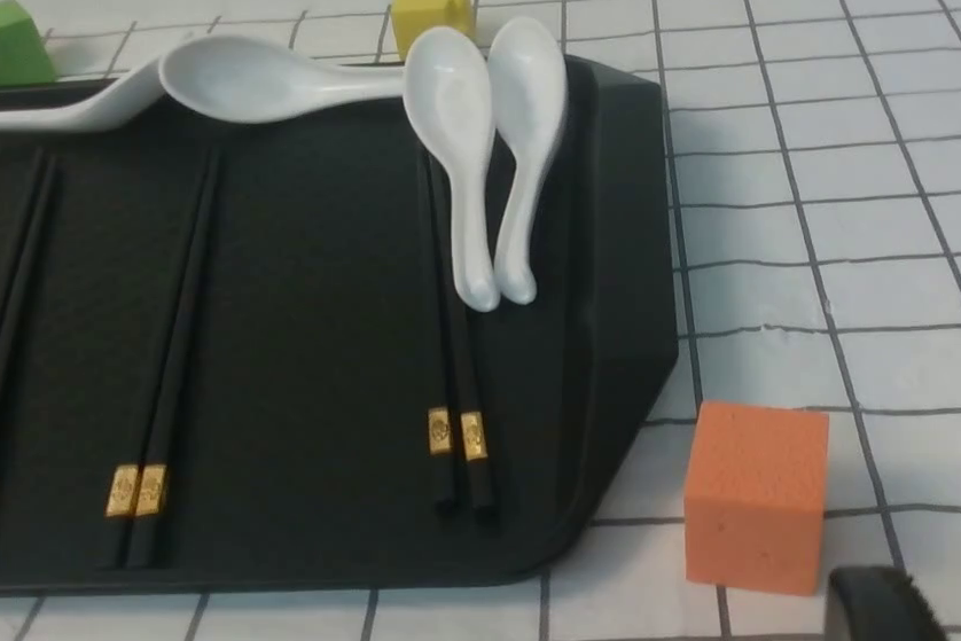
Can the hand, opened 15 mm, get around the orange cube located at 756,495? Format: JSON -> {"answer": false}
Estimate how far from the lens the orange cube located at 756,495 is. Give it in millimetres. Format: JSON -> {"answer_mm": 260}
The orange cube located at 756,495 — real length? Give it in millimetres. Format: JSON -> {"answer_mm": 49}
